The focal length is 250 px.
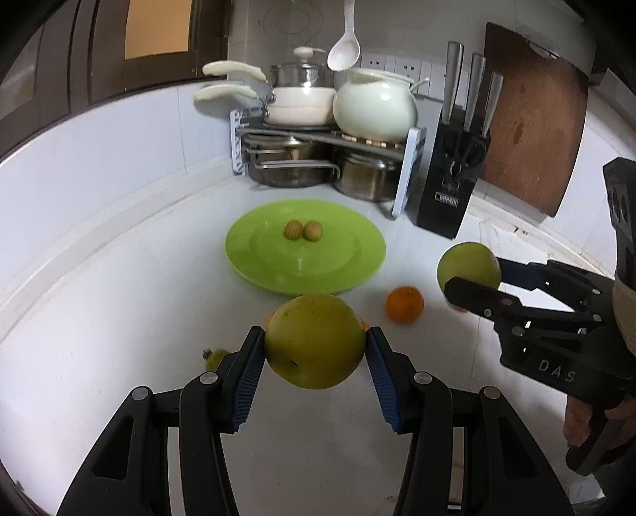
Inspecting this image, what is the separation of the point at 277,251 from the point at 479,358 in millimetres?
286

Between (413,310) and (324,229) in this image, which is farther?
(324,229)

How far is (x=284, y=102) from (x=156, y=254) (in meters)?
0.363

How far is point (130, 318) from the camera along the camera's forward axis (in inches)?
8.84

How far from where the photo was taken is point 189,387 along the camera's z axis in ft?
0.217

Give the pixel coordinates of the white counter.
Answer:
[99,318]

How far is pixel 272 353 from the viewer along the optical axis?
0.338ft

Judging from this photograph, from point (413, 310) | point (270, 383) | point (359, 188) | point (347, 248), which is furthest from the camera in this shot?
point (359, 188)

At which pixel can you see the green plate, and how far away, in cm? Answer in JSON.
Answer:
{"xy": [358, 274], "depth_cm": 28.4}

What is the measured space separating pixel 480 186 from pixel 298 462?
606 millimetres

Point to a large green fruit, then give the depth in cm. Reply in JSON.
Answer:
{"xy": [314, 340], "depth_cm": 9.8}

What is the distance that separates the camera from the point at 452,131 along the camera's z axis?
0.273 meters

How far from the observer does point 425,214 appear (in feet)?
1.290

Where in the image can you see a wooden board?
[533, 131]

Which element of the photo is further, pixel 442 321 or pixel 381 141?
pixel 381 141

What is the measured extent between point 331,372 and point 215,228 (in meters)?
0.342

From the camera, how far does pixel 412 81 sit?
0.966 feet

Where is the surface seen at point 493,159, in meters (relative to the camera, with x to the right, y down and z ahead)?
(0.381, -0.234, 0.378)

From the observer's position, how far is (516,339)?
7.7 cm

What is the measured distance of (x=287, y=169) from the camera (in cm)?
45.9

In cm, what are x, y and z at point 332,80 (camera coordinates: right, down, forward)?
(3.5, -39.4, 39.7)
